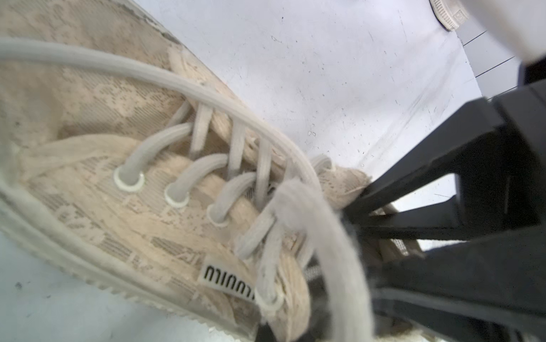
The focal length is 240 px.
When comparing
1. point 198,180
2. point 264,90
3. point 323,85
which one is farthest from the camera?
point 323,85

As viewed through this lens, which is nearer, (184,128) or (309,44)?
(184,128)

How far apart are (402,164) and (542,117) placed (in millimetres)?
43

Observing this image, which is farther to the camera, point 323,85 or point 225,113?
point 323,85

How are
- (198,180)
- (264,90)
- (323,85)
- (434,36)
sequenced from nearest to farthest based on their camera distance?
(198,180), (264,90), (323,85), (434,36)

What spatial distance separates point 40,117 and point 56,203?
2.7 centimetres

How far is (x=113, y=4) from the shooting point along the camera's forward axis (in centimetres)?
9.4

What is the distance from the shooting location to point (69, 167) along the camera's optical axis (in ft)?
0.256

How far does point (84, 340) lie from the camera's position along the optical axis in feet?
0.321

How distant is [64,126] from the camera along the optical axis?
84mm

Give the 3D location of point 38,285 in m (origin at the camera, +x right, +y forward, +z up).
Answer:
(-0.092, 0.095, -0.042)

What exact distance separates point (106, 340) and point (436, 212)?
0.524 ft

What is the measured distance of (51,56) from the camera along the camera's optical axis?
0.078 m

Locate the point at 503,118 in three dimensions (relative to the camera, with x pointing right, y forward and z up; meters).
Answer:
(0.079, 0.081, 0.017)

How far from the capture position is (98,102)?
90 millimetres

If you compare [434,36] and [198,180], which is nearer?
[198,180]

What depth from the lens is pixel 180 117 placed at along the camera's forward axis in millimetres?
100

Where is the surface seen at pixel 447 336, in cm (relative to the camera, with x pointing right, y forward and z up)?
(6.6, 8.7, -5.8)

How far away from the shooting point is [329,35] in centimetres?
25.3

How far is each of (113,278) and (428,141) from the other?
0.415ft

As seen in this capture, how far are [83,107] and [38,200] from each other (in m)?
0.033

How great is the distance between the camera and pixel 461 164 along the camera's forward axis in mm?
88
